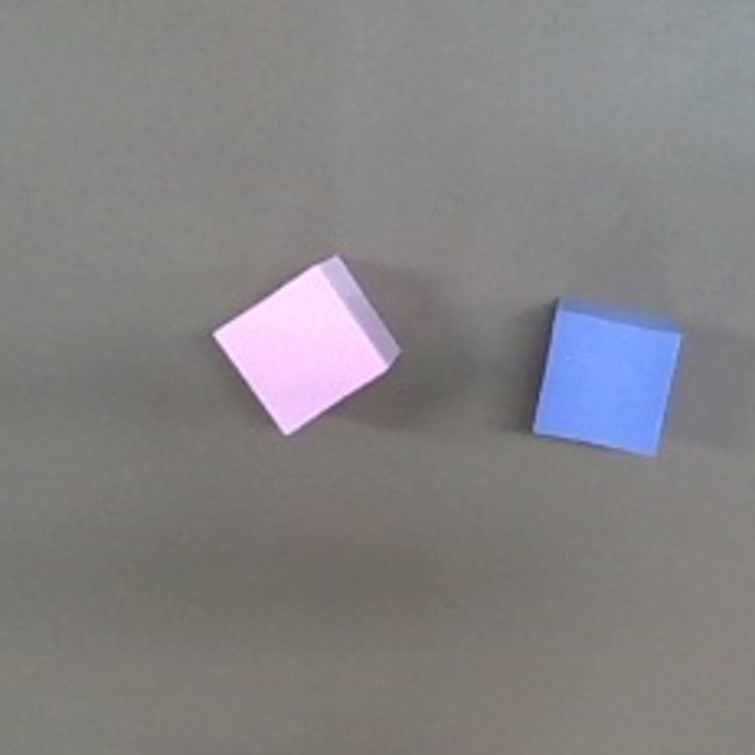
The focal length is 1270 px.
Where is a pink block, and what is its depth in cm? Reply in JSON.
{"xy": [312, 341], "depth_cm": 59.4}
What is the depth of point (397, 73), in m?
0.626
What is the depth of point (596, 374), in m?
0.596
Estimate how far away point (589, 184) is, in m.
0.634
